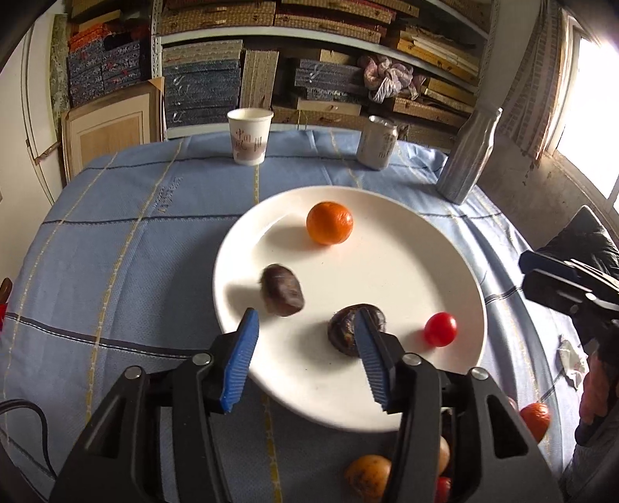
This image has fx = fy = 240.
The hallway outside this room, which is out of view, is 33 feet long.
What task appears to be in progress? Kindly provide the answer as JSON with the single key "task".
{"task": "picking up or placing food items on a plate with a gripper"}

Does point <266, 372> sit beyond the 25 cm mark from the camera? Yes or no?
no

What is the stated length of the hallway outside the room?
The hallway is stated to be 33 feet long.

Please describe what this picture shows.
A gripper with blue-tipped fingers is positioned over a cloth-covered table bearing a large plate of assorted round items, with a cup, a can and a bottle behind it and loaded shelves in the background.

Determine the distance from the tall grey bottle at pixel <469, 158> to the paper cup at pixel <250, 136>. (Unit: centimetres)
That's roughly 37.4 cm.

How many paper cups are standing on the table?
There is one paper cup on the table.

